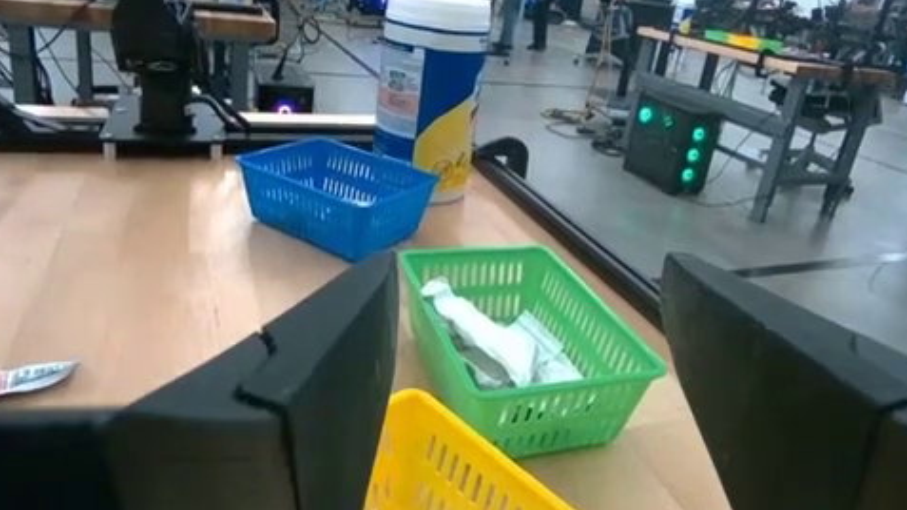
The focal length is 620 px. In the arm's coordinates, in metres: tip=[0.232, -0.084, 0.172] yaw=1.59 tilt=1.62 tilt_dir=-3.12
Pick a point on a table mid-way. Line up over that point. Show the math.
Table mid-way: pixel (84, 290)
Spot straight below the gripper: below the picture
Gap right in the picture: about -0.254 m
Gap up in the picture: about 0.293 m
Picture right, in the arm's axes = (cos(yaw), sin(yaw)) = (cos(1.59), sin(1.59)) = (-0.019, 1.000)
Picture up, in the arm's axes = (-sin(yaw), cos(yaw)) = (-1.000, -0.019)
Move = gap right * picture right + gap up * picture up = -0.254 * (-0.019, 1.000) + 0.293 * (-1.000, -0.019) = (-0.288, -0.260) m
Goal = tip + move = (0.232, -0.084) + (-0.288, -0.260) = (-0.056, -0.344) m
Length of the move = sqrt((-0.288)^2 + (-0.260)^2) = 0.388 m
Lined up before moving (within 0.02 m)? 0.388 >= 0.02, so no
